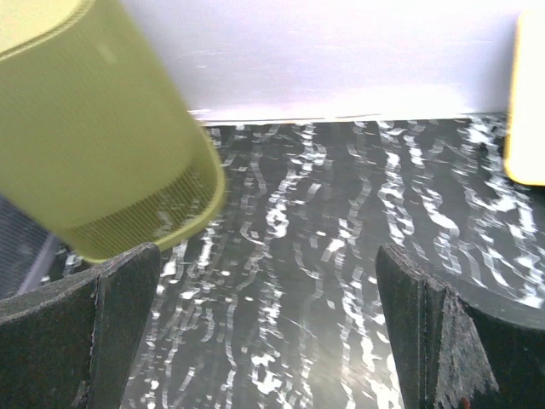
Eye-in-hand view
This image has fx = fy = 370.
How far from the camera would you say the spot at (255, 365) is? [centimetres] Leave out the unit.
42.6

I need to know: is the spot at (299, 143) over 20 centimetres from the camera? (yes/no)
yes

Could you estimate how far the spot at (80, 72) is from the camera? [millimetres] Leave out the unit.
317

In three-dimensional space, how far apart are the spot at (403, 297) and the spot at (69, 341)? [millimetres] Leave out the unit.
93

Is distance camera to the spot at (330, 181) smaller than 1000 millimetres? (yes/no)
yes

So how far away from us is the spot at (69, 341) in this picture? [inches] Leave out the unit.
3.4

